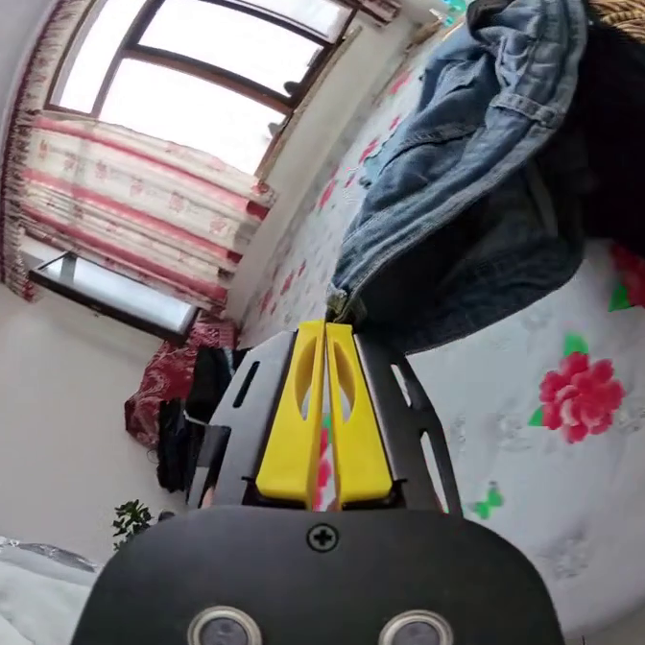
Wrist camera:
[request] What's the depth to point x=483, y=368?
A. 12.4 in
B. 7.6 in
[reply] A. 12.4 in
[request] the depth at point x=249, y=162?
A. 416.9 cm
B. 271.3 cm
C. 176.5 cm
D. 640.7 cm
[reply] C. 176.5 cm
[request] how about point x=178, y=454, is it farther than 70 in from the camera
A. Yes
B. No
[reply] B. No
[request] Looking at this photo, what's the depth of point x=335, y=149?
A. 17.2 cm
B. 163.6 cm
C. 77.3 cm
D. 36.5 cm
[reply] B. 163.6 cm
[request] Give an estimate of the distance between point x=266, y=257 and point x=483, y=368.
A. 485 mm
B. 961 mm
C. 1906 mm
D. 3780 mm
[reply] C. 1906 mm
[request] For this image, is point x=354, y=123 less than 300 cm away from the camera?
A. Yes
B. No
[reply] A. Yes
